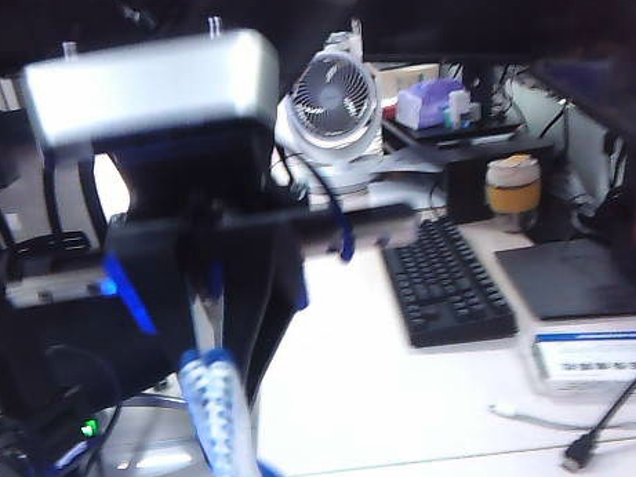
### Estimate depth: the surface at (225,77). Use a full sentence.
From where the picture was taken, the surface at (225,77) is about 18.0 cm away.

### distance from the surface at (465,170) to the surface at (225,77)? Use a full sentence.
Measured in 3D, the distance from the surface at (465,170) to the surface at (225,77) is 102.6 cm.

### Distance of the surface at (313,281) from the lens? Use a full sentence.
The image puts the surface at (313,281) at a depth of 103.2 cm.

### The surface at (585,70) or the surface at (220,290): which one is farther away from the camera? Use a full sentence.
In this photo, of the surface at (585,70) and the surface at (220,290), the more distant one is the surface at (585,70).

### Work out how far the surface at (537,44) is from the camera's viewpoint. Use a full sentence.
The surface at (537,44) is at a depth of 108.8 cm.

### Work out how far the surface at (465,170) is from the camera's viewpoint. Use a full sentence.
The surface at (465,170) has a depth from the camera of 116.0 cm.

### Looking at this photo, what's the depth of the surface at (358,275)? Use a full sentence.
The image puts the surface at (358,275) at a depth of 103.5 cm.

### The surface at (220,290) from the surface at (358,275), distance? Use a full sentence.
A string stretched from the surface at (220,290) to the surface at (358,275) would measure 81.1 cm.

